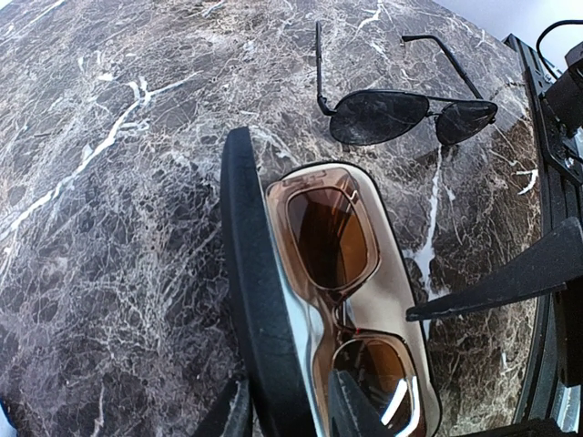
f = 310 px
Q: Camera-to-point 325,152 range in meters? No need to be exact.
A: 0.20
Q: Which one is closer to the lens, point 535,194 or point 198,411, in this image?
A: point 198,411
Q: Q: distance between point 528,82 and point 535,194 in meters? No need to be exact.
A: 0.22
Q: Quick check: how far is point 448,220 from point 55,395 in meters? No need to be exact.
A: 0.26
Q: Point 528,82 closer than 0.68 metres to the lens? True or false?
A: True.
